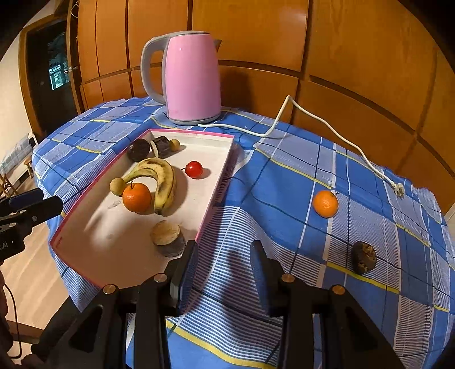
Question: If you covered the half of the photo that does show the banana, which half would stay visible, left or right?
Answer: Right

Question: Sweeping the dark brown fruit at column 362, row 254 closer to the red tomato at column 193, row 169: fingers go on which side of the dark brown fruit at column 362, row 254, right or left, in the camera view?
Answer: Right

Question: If a box is put right beside the dark brown fruit at column 362, row 254 on its right-hand side in the picture, is it horizontally closer to the red tomato at column 193, row 169 than the dark brown fruit at column 362, row 254 is?
Answer: No

Question: To set a cup down right next to the banana, which side of the image should it go on, right or left?
Answer: Left

Question: If the two vertical halves of the frame changed places, would the part of the tray at column 105, row 241 be found to the right of the centre line?
Answer: Yes

Question: If a second camera were placed far out along the first camera's view direction, facing back at it, which object would it see as more distant, the dark brown fruit at column 362, row 254 or the red tomato at column 193, row 169?
Answer: The dark brown fruit

